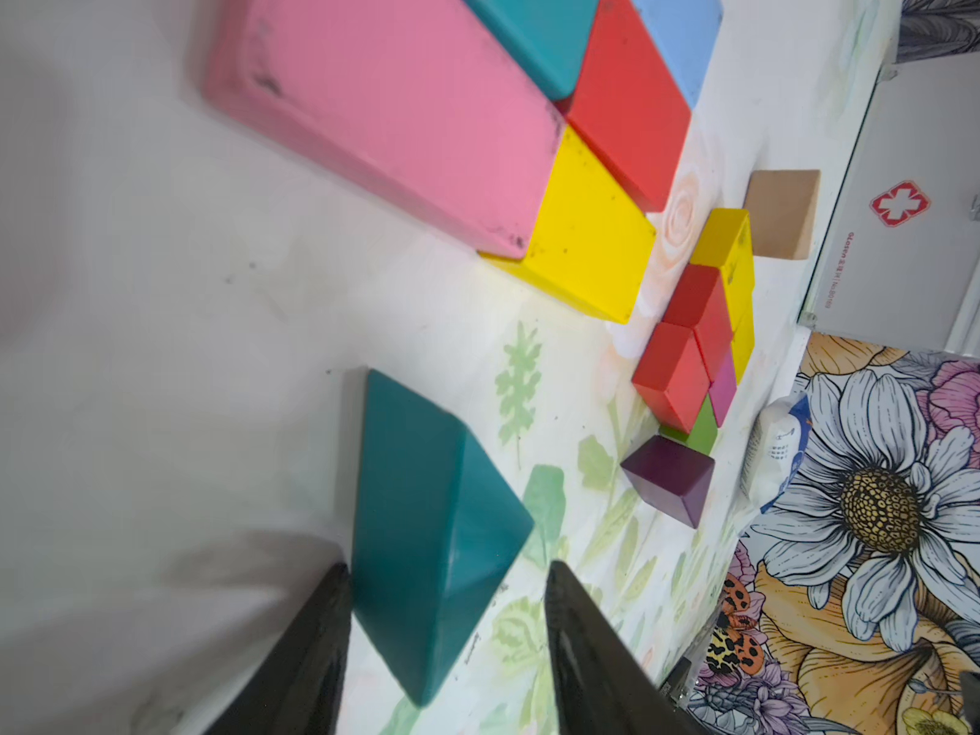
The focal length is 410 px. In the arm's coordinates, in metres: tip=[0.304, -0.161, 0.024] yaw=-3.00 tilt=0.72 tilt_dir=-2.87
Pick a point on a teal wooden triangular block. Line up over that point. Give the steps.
Teal wooden triangular block: at (430, 528)
Spot straight below the gripper: (410, 543)
Error right in the image ≈ -0.009 m, ignoring height (the point only appears right of the landing spot because of the viewpoint)
Error up in the image ≈ 0.027 m
Image right, in the arm's axes = (cos(yaw), sin(yaw)) = (cos(-3.00), sin(-3.00)) = (-0.990, -0.141)
Image up, in the arm's axes = (-sin(yaw), cos(yaw)) = (0.141, -0.990)
Move = error right · image right + error up · image up = -0.009 · (-0.990, -0.141) + 0.027 · (0.141, -0.990) = (0.013, -0.025) m
Target = tip + move = (0.304, -0.161) + (0.013, -0.025) = (0.317, -0.186) m
Length of the move = √(0.013² + (-0.025)²) = 0.028 m
Already lined up (within 0.02 m)? 0.028 ≥ 0.02, so no
